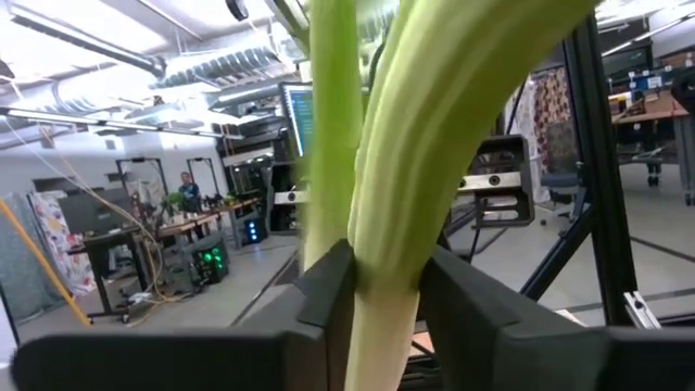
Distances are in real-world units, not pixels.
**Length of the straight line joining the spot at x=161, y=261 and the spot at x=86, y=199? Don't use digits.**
one hundred twelve centimetres

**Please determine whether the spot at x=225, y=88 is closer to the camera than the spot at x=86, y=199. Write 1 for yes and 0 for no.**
0

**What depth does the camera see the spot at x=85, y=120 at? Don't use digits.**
four hundred seventy centimetres

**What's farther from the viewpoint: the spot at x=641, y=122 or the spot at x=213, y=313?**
the spot at x=641, y=122

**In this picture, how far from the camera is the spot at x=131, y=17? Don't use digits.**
three hundred seventy-one centimetres

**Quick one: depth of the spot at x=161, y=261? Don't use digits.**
four hundred forty-eight centimetres

